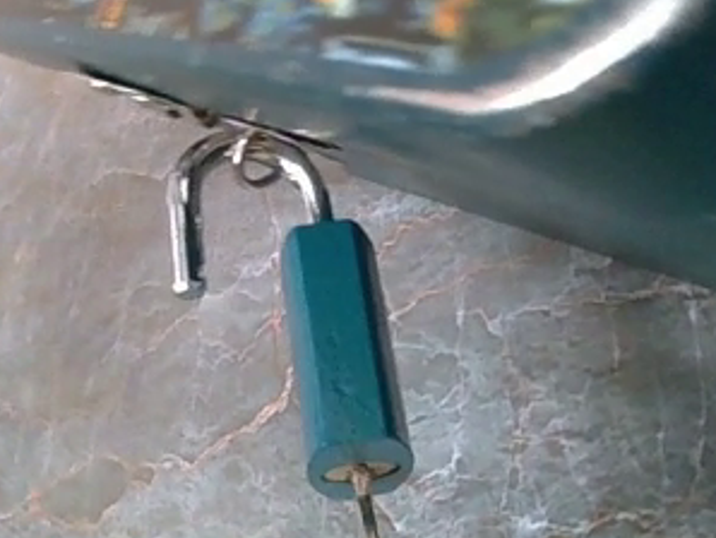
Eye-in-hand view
can see the padlock ... yes
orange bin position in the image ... no orange bin in this image
